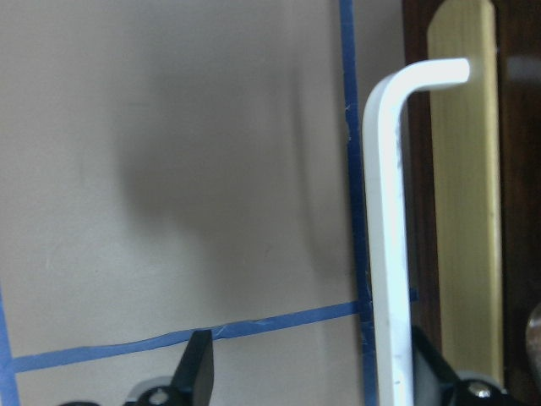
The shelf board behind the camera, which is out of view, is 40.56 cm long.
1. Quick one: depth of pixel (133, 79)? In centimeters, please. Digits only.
24.5
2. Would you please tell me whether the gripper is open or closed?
It is open.
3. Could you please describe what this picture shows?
A black gripper is at the bottom edge of a view of a pale surface marked with blue lines, with a curved white bar beside a yellowish strip and dark brown wood on the right.
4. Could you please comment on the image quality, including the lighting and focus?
The image is slightly soft and grainy, with dim lighting and faint shadows on the pale surface.
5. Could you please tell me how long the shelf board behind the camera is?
The shelf board behind the camera is 40.56 cm long.
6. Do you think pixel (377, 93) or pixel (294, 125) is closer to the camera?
pixel (377, 93)
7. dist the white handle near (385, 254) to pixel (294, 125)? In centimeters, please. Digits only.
15.6
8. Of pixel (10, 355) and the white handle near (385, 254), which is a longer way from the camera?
pixel (10, 355)
